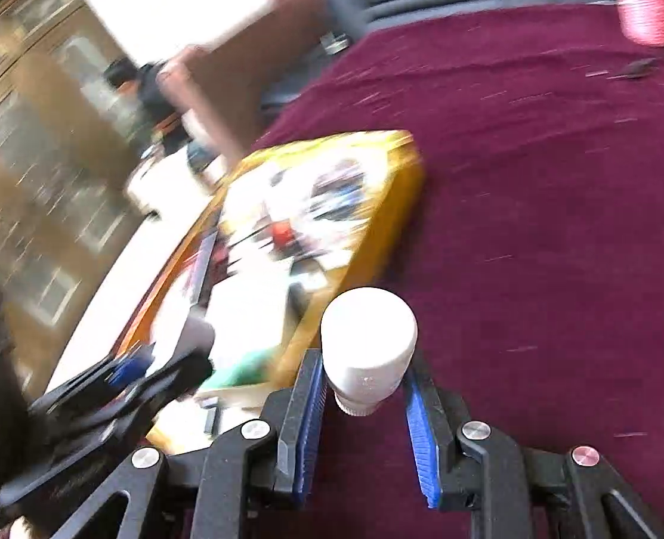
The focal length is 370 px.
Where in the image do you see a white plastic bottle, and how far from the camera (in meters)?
[369,343], 0.094 meters

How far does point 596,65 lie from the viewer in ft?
0.96

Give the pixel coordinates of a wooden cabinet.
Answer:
[8,139]

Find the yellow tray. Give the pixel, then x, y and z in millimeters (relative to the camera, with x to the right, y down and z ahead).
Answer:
(396, 192), at (53, -64, 296)

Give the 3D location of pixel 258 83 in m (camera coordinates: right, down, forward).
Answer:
(-0.328, -0.790, 1.398)

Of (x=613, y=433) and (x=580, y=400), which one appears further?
(x=580, y=400)

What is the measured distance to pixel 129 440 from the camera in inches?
4.96

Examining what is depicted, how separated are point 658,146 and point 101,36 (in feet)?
11.91

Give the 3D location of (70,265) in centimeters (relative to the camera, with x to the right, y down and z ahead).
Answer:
(-218.5, -2.4, 248.5)

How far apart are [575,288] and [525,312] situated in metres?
0.04

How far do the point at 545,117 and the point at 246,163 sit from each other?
345 mm

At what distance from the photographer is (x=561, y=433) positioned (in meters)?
0.15

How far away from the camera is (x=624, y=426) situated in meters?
0.14

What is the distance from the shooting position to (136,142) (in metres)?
2.78

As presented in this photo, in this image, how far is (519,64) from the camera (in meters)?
0.36

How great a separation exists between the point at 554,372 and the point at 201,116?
1525 mm

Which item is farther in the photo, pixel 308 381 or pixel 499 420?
pixel 499 420

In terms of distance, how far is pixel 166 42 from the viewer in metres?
2.37

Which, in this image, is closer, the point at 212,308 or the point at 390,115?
the point at 212,308

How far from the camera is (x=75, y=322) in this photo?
8.279ft
